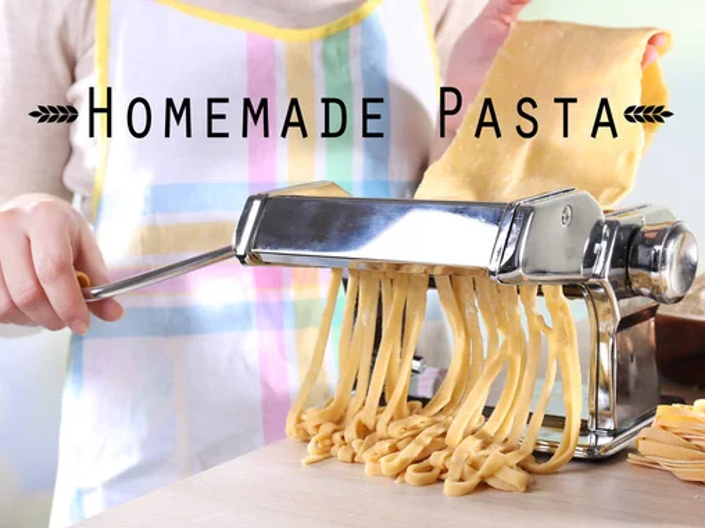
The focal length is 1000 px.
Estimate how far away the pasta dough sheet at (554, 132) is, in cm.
86.0
